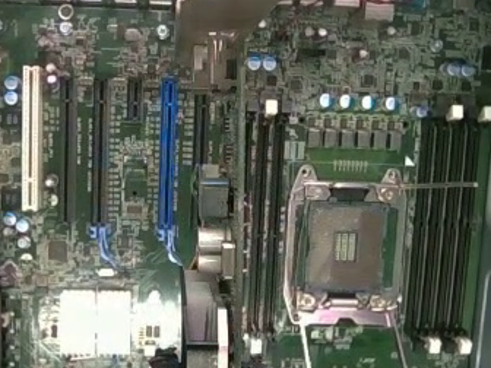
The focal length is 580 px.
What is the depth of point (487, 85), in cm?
35.9
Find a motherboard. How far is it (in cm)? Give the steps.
Pixel: (344, 135)
Endpoints: (1, 228), (481, 209)
Span in pixels = √((481 - 1)² + (228 - 209)²) = 480 px
Actual span ≈ 30.4 cm
Distance from the camera = focal length × actual span / span in pixels = 580 × 30.4 / 480 = 36.7 cm
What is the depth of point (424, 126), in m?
0.359
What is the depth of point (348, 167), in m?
0.362
